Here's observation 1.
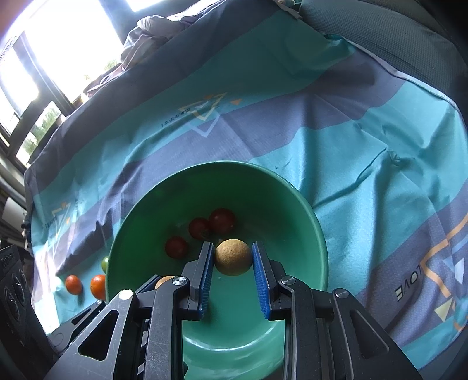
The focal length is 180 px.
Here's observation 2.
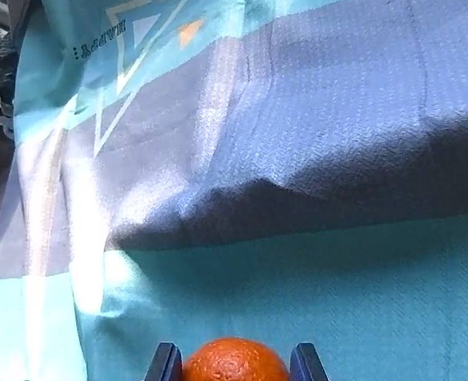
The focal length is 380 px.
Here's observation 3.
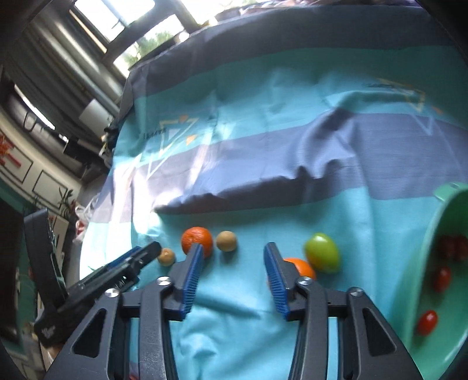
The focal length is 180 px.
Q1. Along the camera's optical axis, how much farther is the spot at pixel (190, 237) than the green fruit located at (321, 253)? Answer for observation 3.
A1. The spot at pixel (190, 237) is farther by 65 millimeters.

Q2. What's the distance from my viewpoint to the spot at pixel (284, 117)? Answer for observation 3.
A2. The depth is 291 millimeters.

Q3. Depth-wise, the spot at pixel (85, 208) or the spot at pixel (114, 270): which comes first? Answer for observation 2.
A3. It looks like the spot at pixel (114, 270) is nearer.

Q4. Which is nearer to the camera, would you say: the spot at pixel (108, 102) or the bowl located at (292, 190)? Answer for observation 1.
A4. The bowl located at (292, 190), it seems.

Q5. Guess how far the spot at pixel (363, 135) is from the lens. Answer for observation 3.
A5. Depth: 203 millimeters.

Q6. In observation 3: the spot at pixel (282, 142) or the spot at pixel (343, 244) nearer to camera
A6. That would be the spot at pixel (343, 244).

